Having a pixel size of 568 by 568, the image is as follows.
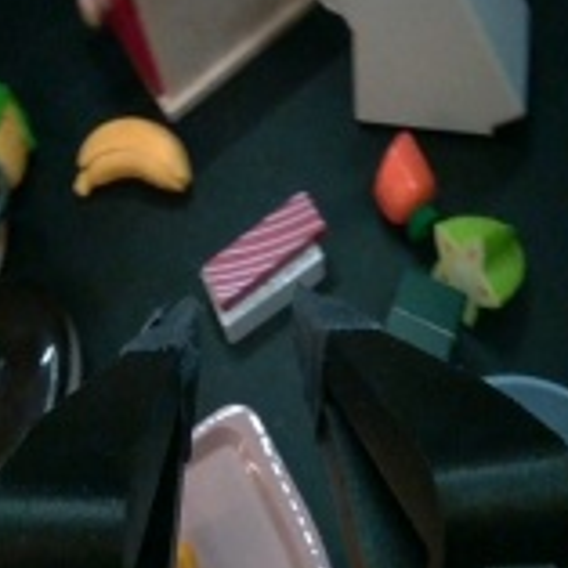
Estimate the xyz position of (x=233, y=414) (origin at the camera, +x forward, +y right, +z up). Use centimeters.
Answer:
(33.1, -3.0, -5.6)

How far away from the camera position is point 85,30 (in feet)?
1.63

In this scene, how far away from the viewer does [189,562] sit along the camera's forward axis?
0.28 metres

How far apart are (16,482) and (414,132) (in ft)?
1.18

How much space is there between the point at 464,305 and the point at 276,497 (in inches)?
4.97

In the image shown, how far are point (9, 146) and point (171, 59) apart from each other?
0.14 metres

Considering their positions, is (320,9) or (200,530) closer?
(200,530)

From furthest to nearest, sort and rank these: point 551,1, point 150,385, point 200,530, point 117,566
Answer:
1. point 551,1
2. point 200,530
3. point 150,385
4. point 117,566

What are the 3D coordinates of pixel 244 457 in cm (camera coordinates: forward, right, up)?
(32.8, -2.3, -7.4)

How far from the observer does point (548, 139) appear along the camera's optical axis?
38.1cm

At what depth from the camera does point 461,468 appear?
0.08 metres

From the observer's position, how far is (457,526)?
0.248 ft

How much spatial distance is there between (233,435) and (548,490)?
26.4 centimetres

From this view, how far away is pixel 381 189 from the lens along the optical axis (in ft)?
1.18

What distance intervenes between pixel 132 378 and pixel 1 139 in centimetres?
37.3

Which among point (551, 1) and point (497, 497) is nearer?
point (497, 497)

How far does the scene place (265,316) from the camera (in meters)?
0.36

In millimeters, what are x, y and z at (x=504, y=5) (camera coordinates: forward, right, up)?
(366, 137, 131)

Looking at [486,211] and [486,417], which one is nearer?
[486,417]

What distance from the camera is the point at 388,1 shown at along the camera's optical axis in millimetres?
327

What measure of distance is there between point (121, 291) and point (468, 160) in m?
0.24

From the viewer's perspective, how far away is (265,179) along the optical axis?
0.40 m

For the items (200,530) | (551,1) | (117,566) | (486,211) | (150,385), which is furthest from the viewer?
(551,1)
